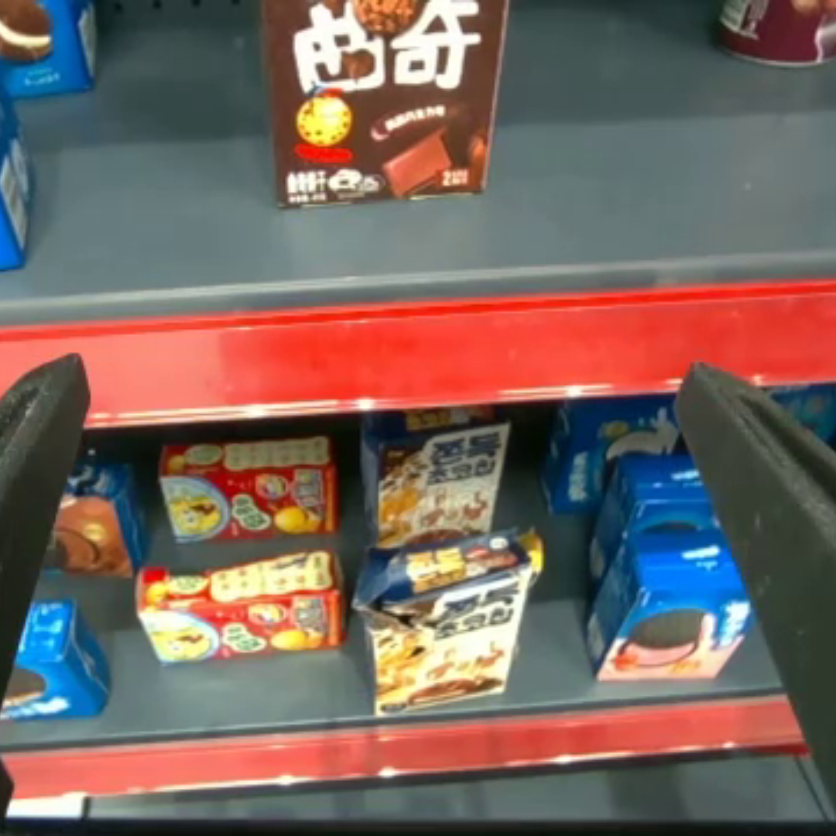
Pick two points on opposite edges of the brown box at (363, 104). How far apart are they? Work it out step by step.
Actual size: about 8.8 cm
Opposite edges: (270, 104), (495, 104)
Size in pixels = 495 - 270 = 225 px
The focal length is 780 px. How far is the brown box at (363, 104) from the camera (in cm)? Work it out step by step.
Distance = focal length * actual size / size in pixels = 780 * 8.8 / 225 = 30.5 cm
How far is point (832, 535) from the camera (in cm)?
9.0
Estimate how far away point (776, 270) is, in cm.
28.7
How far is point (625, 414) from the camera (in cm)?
63.4
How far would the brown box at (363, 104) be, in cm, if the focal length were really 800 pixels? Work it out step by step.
Distance = focal length * actual size / size in pixels = 800 * 8.8 / 225 = 31.3 cm
